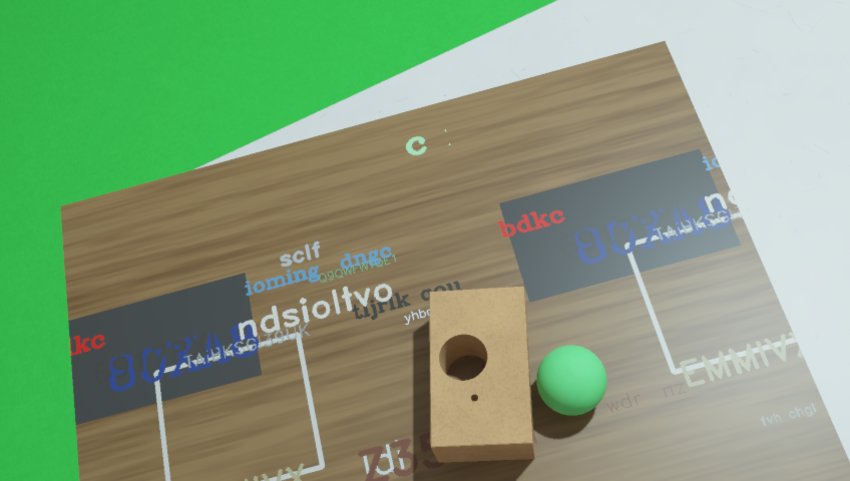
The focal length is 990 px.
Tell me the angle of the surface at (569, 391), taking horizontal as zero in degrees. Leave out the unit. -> 36
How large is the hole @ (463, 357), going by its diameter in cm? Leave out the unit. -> 3.0
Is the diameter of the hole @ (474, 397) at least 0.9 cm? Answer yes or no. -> no
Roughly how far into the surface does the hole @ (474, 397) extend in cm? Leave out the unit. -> 0.7
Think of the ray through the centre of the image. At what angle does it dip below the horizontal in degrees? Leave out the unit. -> 63
